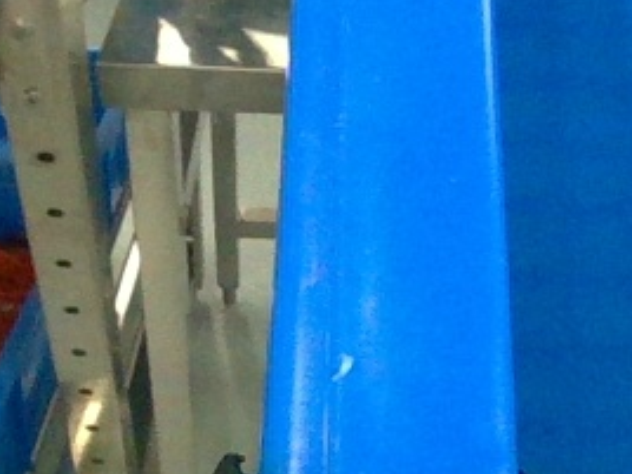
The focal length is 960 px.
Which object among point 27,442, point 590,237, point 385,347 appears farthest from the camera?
point 27,442

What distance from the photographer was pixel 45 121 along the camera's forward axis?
2.109 feet

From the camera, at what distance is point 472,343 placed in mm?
78

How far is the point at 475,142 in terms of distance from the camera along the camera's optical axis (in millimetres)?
86

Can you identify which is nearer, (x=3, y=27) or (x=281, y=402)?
(x=281, y=402)

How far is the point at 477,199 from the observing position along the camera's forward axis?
0.083 metres

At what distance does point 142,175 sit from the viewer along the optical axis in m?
0.781

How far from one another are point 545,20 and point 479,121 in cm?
21.4

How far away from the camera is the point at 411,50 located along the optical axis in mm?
90

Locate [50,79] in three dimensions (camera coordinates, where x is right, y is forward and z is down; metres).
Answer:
(-0.173, 0.619, -0.103)

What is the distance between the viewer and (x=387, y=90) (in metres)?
0.089

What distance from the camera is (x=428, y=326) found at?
79 mm

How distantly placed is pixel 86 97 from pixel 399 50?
589 mm

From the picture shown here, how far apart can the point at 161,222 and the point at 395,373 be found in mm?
751

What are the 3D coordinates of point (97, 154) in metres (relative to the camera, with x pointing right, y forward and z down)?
(-0.157, 0.686, -0.059)

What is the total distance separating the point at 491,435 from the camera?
7.4 cm

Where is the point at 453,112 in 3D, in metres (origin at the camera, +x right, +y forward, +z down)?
(0.012, 0.087, -0.011)

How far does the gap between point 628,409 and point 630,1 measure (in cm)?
12.7

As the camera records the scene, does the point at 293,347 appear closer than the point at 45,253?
Yes

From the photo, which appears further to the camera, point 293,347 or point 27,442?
point 27,442

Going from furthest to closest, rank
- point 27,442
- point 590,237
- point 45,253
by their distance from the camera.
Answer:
point 27,442, point 45,253, point 590,237

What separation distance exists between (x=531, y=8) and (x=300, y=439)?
0.760 ft
